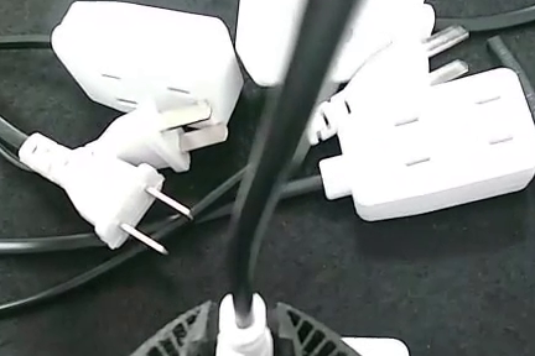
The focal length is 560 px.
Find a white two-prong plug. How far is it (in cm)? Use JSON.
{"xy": [112, 192], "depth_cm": 15.5}
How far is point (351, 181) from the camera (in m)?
0.154
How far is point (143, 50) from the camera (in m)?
0.154
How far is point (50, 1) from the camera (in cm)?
19.6
